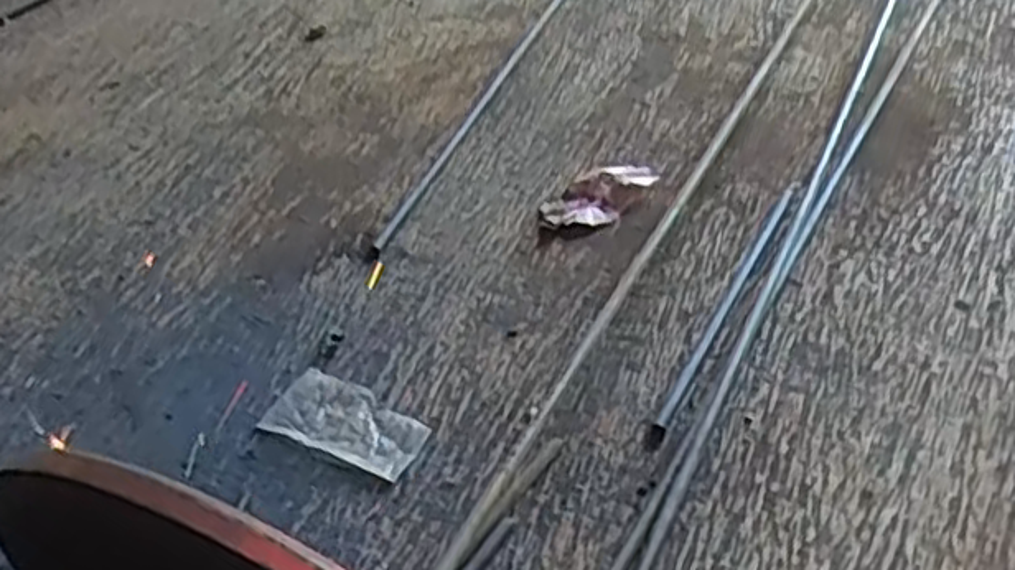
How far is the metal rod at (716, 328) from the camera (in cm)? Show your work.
Edges: (793, 182), (647, 450)
Physical size ≈ 29.0 cm
Size in pixels = √((793 - 647)² + (450 - 182)²) = 305 px
Focal length ≈ 1020 px
Distance = focal length · physical size / size in pixels = 1020 · 29.0 / 305 = 97.0 cm
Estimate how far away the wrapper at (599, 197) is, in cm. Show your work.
Edges: (554, 230), (640, 166)
Physical size ≈ 11.5 cm
Size in pixels = √((640 - 554)² + (230 - 166)²) = 107 px
Distance = focal length · physical size / size in pixels = 1020 · 11.5 / 107 = 109.6 cm
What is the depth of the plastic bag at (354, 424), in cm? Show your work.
Edges: (280, 395), (420, 452)
Physical size ≈ 13.5 cm
Size in pixels = √((420 - 280)² + (452 - 395)²) = 151 px
Distance = focal length · physical size / size in pixels = 1020 · 13.5 / 151 = 91.2 cm
